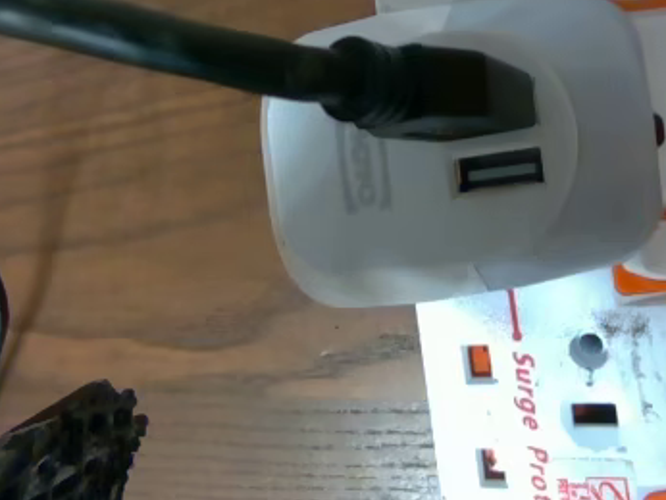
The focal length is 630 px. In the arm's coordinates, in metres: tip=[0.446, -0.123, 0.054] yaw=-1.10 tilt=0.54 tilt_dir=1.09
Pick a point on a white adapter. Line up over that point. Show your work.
White adapter: at (414, 222)
Going straight down, the gripper lands at: (477, 356)
Offset right in the image ≈ -0.002 m
Offset up in the image ≈ 0.030 m
Image right, in the arm's axes = (cos(yaw), sin(yaw)) = (cos(-1.10), sin(-1.10)) = (0.454, -0.891)
Image up, in the arm's axes = (-sin(yaw), cos(yaw)) = (0.891, 0.454)
Move = offset right × image right + offset up × image up = -0.002 × (0.454, -0.891) + 0.030 × (0.891, 0.454) = (0.026, 0.015) m
Target = tip + move = (0.446, -0.123) + (0.026, 0.015) = (0.472, -0.108) m
Length of the move = √(0.026² + 0.015²) = 0.030 m
Lined up before the move (within 0.02 m)? 0.030 ≥ 0.02, so no
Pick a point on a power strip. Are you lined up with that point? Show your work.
Power strip: at (589, 364)
Going straight down, the gripper lands at: (477, 356)
Offset right in the image ≈ 0.023 m
Offset up in the image ≈ 0.001 m
Image right, in the arm's axes = (cos(yaw), sin(yaw)) = (cos(-1.10), sin(-1.10)) = (0.454, -0.891)
Image up, in the arm's axes = (-sin(yaw), cos(yaw)) = (0.891, 0.454)
Move = offset right × image right + offset up × image up = 0.023 × (0.454, -0.891) + 0.001 × (0.891, 0.454) = (0.011, -0.020) m
Target = tip + move = (0.446, -0.123) + (0.011, -0.020) = (0.457, -0.143) m
Length of the move = √(0.011² + (-0.020)²) = 0.023 m
Lined up (within 0.02 m)? 0.023 ≥ 0.02, so no
